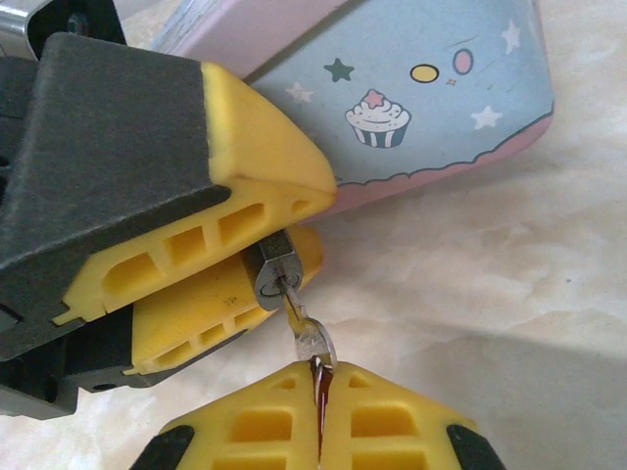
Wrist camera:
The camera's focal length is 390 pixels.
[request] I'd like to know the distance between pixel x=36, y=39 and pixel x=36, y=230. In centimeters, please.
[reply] About 8.2 centimeters.
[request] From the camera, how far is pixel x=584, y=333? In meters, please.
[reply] About 0.107 meters.
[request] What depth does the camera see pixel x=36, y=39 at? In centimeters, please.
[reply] About 11.3 centimeters.
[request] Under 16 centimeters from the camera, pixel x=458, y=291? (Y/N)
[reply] Y.
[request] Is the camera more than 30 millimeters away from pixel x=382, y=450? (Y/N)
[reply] Y.
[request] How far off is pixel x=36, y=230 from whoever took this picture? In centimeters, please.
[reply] About 6.6 centimeters.
